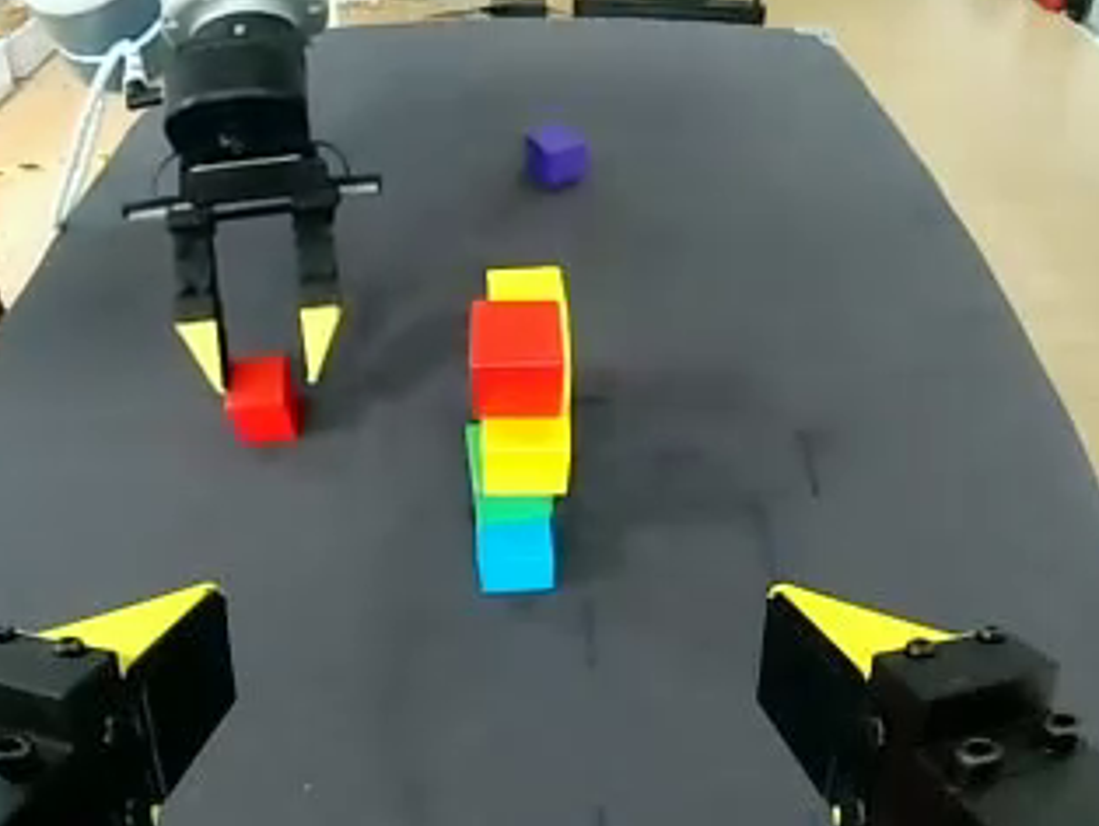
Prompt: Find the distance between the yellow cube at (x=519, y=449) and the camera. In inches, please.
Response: 10.0

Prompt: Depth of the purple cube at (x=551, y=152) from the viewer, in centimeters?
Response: 48.3

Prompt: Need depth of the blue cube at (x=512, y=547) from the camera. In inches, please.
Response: 11.4

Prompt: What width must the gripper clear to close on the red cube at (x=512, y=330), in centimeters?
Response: 3.0

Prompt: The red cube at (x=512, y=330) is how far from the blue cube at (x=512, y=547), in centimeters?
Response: 9.8

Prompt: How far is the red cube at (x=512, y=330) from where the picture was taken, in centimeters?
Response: 24.3

